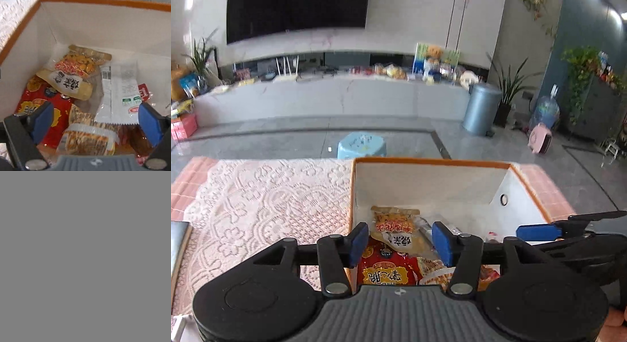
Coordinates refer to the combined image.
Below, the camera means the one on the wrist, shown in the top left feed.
Give me the range from the camera to point (166,120).
9.3 centimeters.
What depth does the camera see the snacks @ (73,81) at?
31.1 centimeters.
Based on this photo, what's the distance between the box @ (127,26) and the snacks @ (73,81)?
11.7 centimeters.
Tell me if the box @ (127,26) is beyond 54 centimeters from the camera.
No.
Need depth of point (132,64) from the camera.
32.9 centimeters.
Find the distance between point (67,134) and the camera.
24.7 centimeters.
